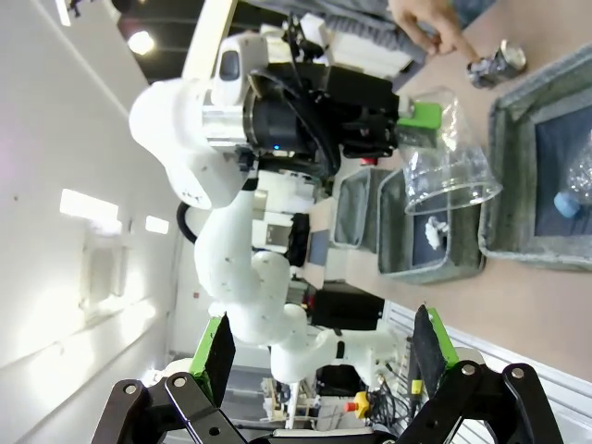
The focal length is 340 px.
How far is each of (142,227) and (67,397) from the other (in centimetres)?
262.3

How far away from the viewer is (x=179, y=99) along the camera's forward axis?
1.116 ft

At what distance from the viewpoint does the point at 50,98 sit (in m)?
1.769

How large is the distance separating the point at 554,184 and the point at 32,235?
100.83 inches

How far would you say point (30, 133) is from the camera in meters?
1.618

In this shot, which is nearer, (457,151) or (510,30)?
(457,151)

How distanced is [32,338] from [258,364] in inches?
181.63

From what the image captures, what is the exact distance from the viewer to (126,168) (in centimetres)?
347.6

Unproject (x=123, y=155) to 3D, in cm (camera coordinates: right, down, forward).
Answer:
(-194.4, -81.9, 332.5)

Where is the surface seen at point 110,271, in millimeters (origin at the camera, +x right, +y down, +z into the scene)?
(-2024, 445, 3214)

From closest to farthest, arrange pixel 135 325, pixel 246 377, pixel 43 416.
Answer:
1. pixel 43 416
2. pixel 135 325
3. pixel 246 377

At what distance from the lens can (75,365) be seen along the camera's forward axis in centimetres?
226.8

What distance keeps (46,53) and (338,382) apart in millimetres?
3528

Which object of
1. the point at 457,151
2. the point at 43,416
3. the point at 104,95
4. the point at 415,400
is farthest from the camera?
the point at 104,95

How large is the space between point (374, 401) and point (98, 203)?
9.664ft

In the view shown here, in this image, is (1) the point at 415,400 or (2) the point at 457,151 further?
(1) the point at 415,400

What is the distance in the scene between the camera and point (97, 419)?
8.428 ft

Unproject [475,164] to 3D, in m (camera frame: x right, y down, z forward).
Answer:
(0.152, -0.057, 0.260)

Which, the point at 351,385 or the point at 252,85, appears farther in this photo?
the point at 351,385

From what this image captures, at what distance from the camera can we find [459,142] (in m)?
0.263

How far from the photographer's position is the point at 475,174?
10.20 inches

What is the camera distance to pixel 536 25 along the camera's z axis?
0.350 meters

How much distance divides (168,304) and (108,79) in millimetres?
4462
